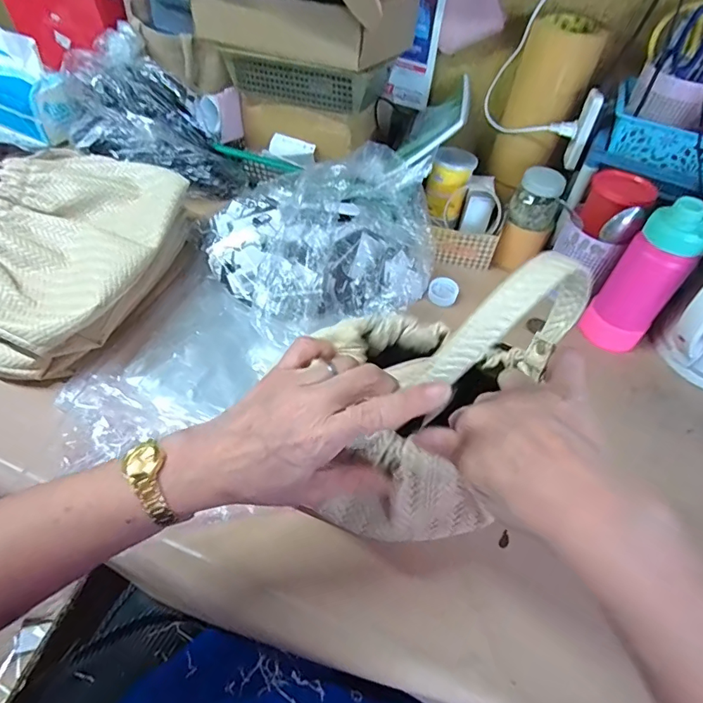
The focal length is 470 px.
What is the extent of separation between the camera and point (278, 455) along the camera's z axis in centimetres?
28.0

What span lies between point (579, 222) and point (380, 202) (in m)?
0.270

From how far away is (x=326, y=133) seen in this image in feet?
2.432

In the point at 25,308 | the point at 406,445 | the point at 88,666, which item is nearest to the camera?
the point at 406,445

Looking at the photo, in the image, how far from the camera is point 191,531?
17.21 inches

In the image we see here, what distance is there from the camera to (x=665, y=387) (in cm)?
60.8

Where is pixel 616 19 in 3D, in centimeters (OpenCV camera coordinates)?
(37.9, -47.4, 67.1)

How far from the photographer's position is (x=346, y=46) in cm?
61.0

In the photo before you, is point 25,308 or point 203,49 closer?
point 25,308

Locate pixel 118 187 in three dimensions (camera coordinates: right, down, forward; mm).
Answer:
(-323, -227, 652)

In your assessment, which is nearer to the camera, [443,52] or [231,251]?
[231,251]

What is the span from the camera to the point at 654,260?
0.555 m

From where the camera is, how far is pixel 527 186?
681 millimetres

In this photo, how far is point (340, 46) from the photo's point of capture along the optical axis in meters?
0.613

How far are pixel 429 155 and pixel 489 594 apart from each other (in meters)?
0.567

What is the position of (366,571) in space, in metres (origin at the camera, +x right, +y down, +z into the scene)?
(0.014, 0.203, 0.432)

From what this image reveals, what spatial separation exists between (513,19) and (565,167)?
239mm

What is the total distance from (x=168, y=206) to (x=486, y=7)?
54.5cm

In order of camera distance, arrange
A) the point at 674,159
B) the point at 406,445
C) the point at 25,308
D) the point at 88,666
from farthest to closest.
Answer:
the point at 674,159, the point at 25,308, the point at 88,666, the point at 406,445

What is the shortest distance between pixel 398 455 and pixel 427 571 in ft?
0.553

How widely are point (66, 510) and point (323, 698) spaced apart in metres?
0.342

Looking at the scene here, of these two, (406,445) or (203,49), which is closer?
(406,445)

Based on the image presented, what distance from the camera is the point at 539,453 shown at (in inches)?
9.61
